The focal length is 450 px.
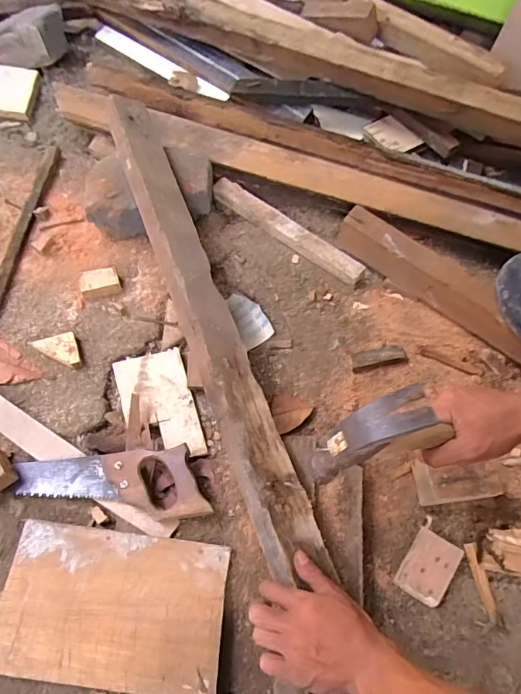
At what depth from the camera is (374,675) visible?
34.2cm

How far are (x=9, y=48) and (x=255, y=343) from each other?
29.97 inches

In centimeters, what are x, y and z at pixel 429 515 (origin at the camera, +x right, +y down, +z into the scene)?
(22.7, 22.8, 57.7)

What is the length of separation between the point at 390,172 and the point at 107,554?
74.2cm

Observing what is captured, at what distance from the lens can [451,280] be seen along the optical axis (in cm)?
67.6

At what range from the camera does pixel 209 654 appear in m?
0.497

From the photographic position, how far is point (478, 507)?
0.582 meters

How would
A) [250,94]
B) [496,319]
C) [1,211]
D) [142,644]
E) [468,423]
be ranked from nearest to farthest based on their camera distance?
[468,423]
[142,644]
[496,319]
[1,211]
[250,94]

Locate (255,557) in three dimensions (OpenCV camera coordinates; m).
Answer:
(-0.005, 0.273, 0.553)

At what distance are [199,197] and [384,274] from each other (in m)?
0.321

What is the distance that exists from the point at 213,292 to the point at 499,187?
519 mm

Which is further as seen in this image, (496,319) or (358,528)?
(496,319)

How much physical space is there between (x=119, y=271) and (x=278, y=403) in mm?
341

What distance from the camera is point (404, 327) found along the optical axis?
2.365ft

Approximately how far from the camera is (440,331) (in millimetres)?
716

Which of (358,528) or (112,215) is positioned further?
(112,215)

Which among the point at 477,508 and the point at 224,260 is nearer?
the point at 477,508

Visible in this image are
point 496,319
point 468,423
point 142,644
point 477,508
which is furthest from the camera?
point 496,319

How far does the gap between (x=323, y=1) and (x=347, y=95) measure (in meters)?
0.256

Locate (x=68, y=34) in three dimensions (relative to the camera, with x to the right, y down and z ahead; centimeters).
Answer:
(-39.2, -63.2, 103.3)

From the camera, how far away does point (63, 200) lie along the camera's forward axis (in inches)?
32.90

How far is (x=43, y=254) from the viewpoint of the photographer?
76.8 cm

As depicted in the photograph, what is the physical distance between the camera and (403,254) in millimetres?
694
